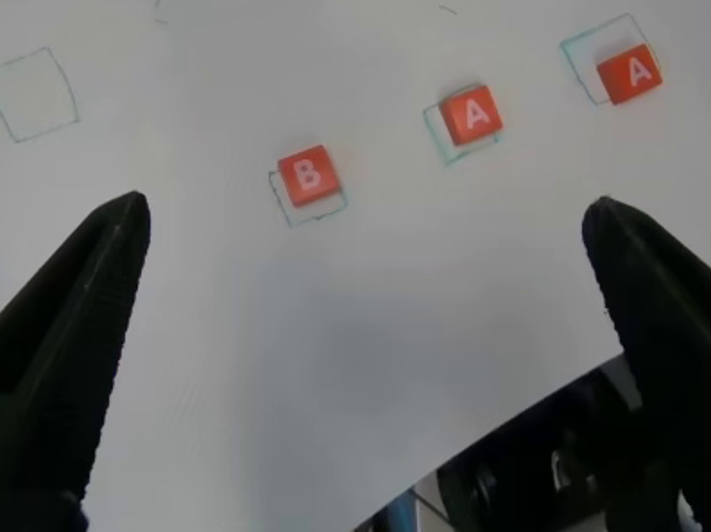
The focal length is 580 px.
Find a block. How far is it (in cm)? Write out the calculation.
Pixel: (627, 72)
Endpoints: (621, 55), (639, 94)
Size in the image = √((639 − 621)² + (94 − 55)²) = 43 px
Actual size ≈ 2.8 cm
Depth = focal length × actual size ÷ size in the image = 580 × 2.8 ÷ 43 = 37.8 cm
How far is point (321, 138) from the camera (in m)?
0.372
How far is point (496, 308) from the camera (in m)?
0.380
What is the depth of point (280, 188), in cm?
36.9
